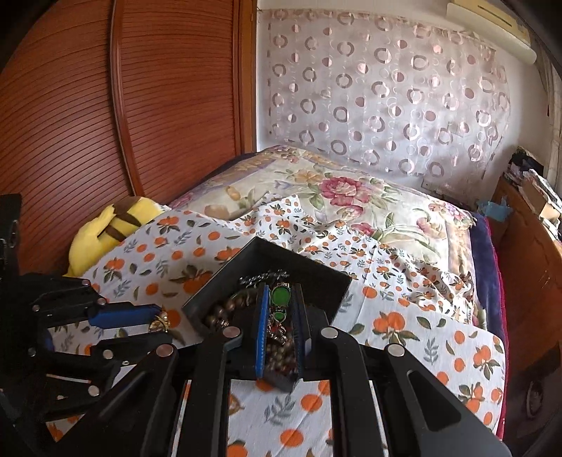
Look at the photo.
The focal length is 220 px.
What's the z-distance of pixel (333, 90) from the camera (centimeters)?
155.7 centimeters

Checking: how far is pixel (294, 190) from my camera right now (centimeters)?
101.2 centimeters

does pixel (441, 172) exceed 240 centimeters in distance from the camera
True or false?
false

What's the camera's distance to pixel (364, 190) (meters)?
1.040 meters

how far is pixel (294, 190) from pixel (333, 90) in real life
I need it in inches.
50.1 inches

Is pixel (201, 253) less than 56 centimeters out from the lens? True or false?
true

